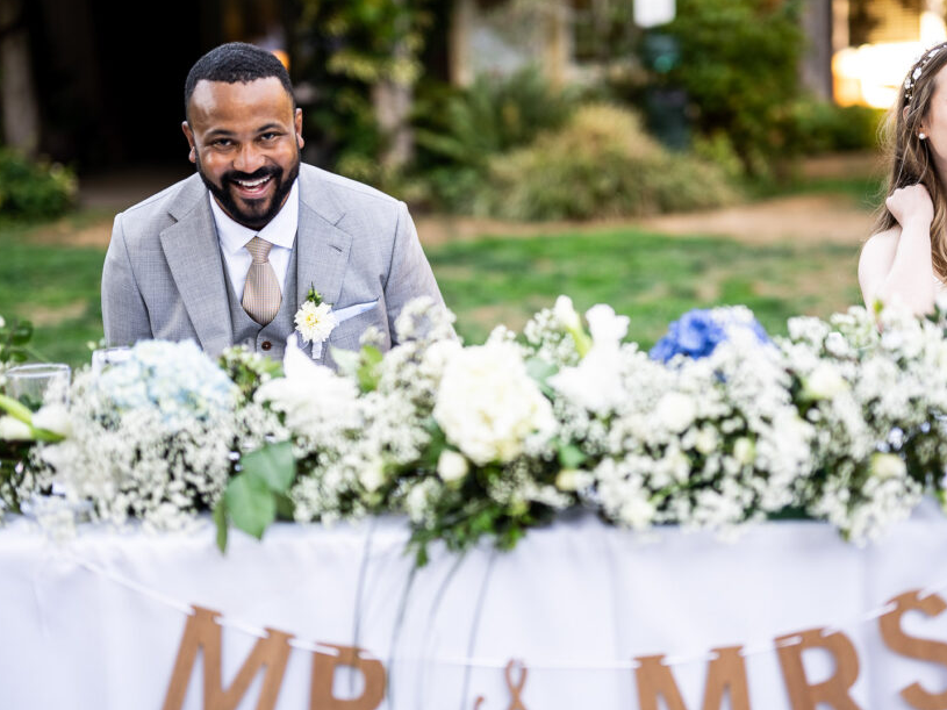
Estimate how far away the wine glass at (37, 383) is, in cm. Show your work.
Opposite edges: (5, 376), (71, 376)
Real size ≈ 12.9 cm
Apparent size = 71 - 5 = 66 px
Focal length ≈ 1140 px
Depth = focal length * real size / apparent size = 1140 * 12.9 / 66 = 222.8 cm
